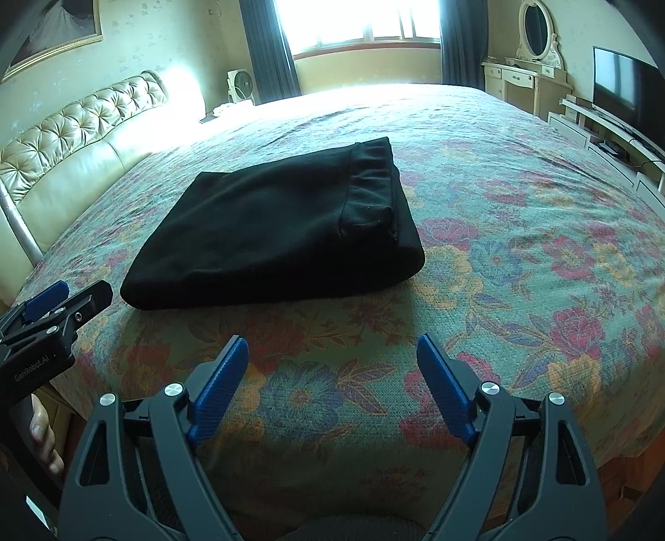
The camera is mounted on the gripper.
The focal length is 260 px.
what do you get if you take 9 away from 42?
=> 42 minus 9 is 33.
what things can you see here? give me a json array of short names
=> ["bed", "floral bedspread", "folded black cloth", "tufted headboard", "window", "curtains", "vanity with mirror", "tv", "picture frame", "gripper jaws"]
Say whether point (264, 415) sits closer to the lens than the point at pixel (283, 233) does. Answer yes or no.
=> Yes
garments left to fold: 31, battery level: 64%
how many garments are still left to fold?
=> there are 31 garments left to fold.
Camera-to-point (526, 294) range?
=> 17.4 centimetres
How far is point (385, 109) from where the picture was taken?
=> 65.1 centimetres
camera to point (229, 64) distance pls
=> 208.2 centimetres
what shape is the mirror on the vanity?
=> the mirror is oval.
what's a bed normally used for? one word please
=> sleeping
